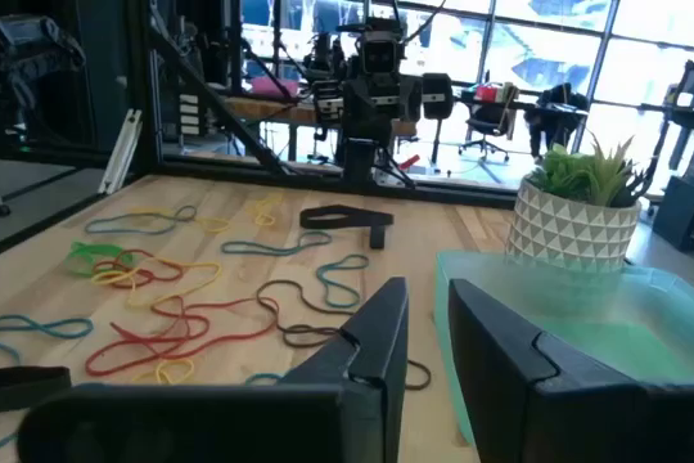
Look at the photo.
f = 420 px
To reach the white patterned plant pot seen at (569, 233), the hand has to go right.
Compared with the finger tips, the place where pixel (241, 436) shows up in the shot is lower.
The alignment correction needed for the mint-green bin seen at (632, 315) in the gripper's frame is 24.5 centimetres right and 19.1 centimetres down.
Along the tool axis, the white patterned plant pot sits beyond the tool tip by 30.5 centimetres.
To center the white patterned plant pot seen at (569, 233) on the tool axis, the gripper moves 16.6 centimetres right and 9.9 centimetres down.
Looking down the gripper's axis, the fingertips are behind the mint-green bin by 29.5 centimetres.
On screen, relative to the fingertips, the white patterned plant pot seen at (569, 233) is higher.
